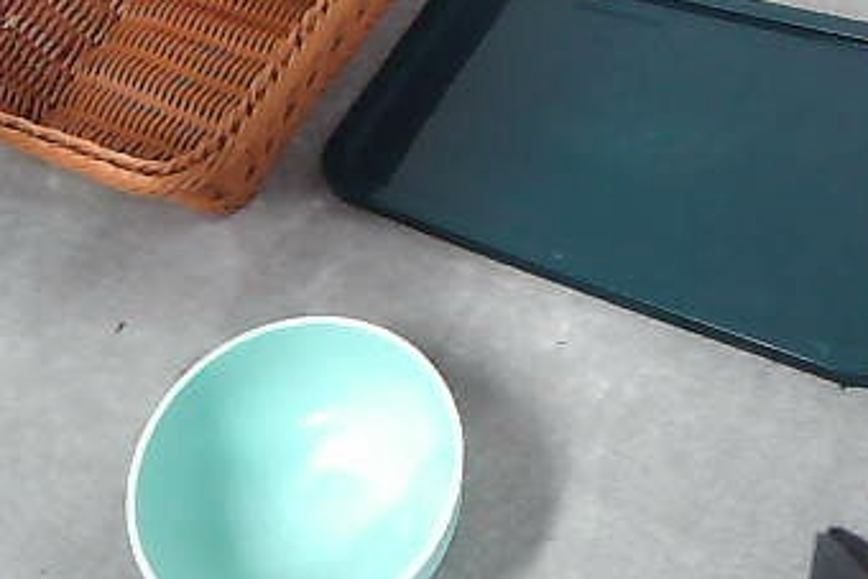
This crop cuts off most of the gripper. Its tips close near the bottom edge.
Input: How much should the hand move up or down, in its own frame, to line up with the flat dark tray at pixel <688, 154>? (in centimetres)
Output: down 4.8cm
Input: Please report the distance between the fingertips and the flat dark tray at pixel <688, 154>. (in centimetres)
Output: about 39.1cm
